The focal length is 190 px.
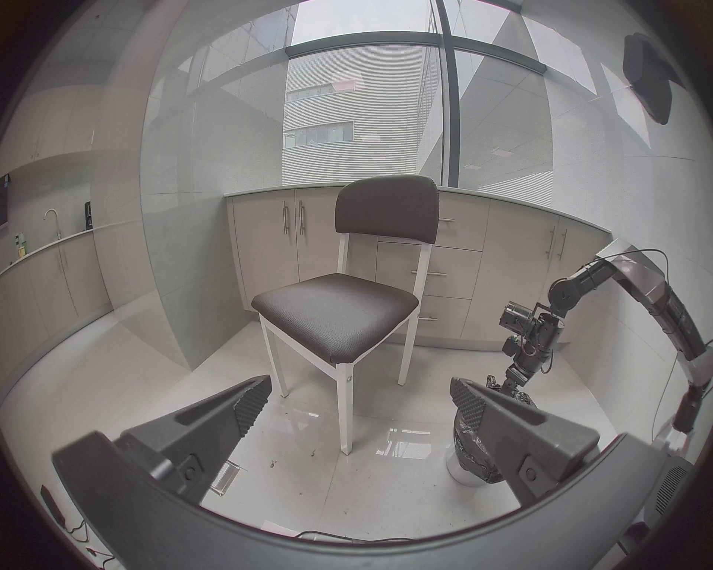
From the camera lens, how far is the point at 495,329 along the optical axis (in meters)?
0.824

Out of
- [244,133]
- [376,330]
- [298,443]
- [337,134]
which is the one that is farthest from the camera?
[337,134]

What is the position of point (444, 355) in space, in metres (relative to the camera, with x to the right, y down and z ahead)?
(0.464, 0.374, 0.929)

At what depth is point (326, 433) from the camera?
55.1 cm

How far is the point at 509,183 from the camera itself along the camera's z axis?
0.944m

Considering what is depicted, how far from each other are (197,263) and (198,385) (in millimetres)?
555

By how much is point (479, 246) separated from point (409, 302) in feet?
1.457

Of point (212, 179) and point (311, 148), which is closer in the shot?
point (212, 179)

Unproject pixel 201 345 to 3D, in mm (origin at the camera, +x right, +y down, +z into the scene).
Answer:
(-773, 300, 773)

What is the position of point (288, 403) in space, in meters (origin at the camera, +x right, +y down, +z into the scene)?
(-0.266, 0.463, 0.652)

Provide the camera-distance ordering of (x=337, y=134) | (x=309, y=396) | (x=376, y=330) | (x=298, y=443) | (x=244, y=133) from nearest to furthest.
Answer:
(x=376, y=330)
(x=298, y=443)
(x=309, y=396)
(x=244, y=133)
(x=337, y=134)

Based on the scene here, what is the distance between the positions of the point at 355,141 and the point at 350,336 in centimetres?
130.6

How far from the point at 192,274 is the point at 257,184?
0.685 metres

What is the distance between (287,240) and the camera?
0.863 metres

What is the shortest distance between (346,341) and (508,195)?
1362 mm

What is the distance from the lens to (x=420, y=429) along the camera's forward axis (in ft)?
1.846

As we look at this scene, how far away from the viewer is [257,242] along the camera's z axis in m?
0.896

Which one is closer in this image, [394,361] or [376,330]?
[376,330]

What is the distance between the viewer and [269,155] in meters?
1.088

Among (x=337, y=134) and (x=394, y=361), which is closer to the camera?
(x=394, y=361)

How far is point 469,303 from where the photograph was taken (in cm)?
80.6

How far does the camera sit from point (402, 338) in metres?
1.010

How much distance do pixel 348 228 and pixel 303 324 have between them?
0.425 m
